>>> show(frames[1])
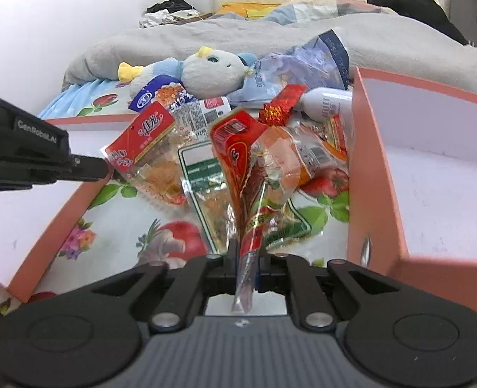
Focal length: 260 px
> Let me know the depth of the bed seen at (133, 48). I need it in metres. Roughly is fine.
0.65 metres
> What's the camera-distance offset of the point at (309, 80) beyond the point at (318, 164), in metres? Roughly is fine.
0.12 metres
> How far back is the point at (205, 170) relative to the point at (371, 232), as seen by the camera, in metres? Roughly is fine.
0.15 metres
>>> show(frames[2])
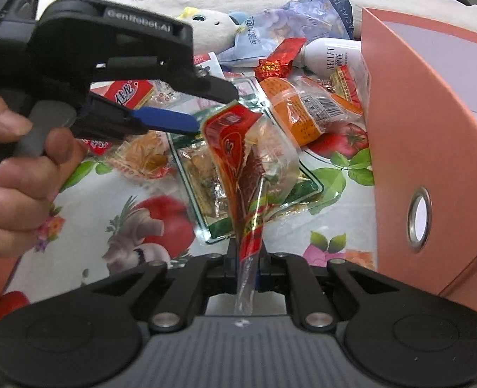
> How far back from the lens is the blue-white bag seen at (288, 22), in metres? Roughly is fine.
0.37 metres
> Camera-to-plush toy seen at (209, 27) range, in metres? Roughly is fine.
0.37 metres
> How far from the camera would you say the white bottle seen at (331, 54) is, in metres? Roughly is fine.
0.32 metres
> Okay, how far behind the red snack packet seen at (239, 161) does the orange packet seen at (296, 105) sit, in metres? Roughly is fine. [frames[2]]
0.12 metres
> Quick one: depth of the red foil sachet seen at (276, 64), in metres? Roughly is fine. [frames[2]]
0.35 metres
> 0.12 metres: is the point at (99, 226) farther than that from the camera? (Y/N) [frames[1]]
Y
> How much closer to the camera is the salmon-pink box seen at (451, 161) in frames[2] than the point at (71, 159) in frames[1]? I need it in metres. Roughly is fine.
0.08 metres
